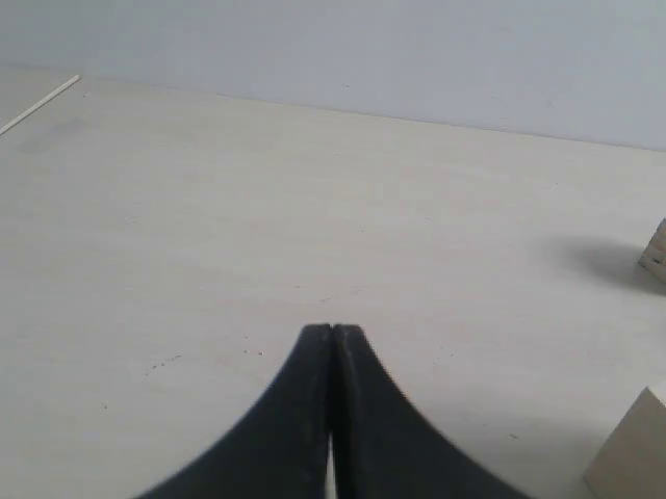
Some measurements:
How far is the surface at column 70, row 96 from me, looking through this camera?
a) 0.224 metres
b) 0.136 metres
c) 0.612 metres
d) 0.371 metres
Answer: c
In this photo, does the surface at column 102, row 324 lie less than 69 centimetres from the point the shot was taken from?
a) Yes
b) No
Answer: a
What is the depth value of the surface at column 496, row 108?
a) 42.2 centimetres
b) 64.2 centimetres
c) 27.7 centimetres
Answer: b
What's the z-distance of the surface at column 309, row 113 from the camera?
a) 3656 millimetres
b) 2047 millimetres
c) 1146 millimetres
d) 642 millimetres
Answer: d
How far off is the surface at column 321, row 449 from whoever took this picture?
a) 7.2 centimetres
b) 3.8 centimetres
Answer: a
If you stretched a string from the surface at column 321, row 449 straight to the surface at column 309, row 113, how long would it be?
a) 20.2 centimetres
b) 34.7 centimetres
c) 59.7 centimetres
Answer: c
